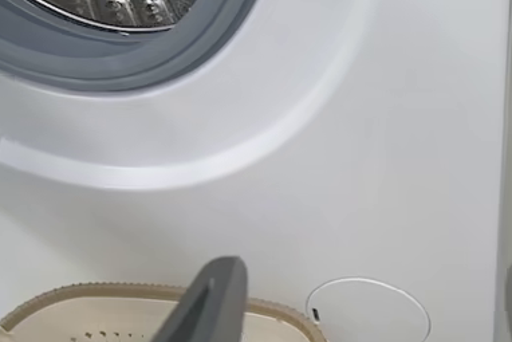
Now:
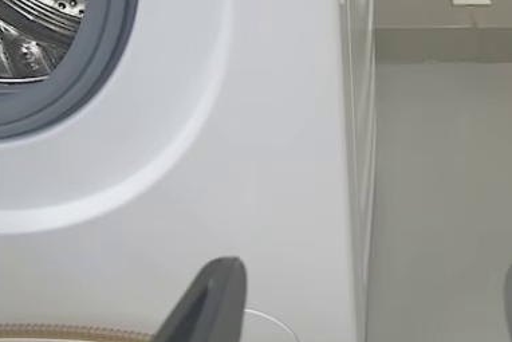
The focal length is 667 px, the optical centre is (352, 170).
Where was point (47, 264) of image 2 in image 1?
[173, 224]
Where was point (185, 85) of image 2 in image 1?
[325, 32]
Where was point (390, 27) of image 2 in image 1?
out of view
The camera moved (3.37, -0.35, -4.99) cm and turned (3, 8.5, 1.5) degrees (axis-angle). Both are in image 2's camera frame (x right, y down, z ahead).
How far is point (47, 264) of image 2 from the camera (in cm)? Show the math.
Same point in image 1: (173, 224)
Lens distortion: small
Corrected for the turn = (173, 224) rotated by (-3, -8.5, -1.5) degrees = (62, 270)
Parallax in x = 62 - 47 = 15 px
Pixels from centre = 62 - 352 = -290 px
Depth = (focal length * move right - pixels from centre * move ahead) / parallax = (667 * 3.37 - (-290) * (-4.99)) / 15 = (2247.79 - 1447.1) / 15 = 800.69 / 15 = 53.4 cm
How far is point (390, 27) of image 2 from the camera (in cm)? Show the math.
Same point in image 1: out of view, so can't triangulate
Estimated depth ~ 107.4 cm
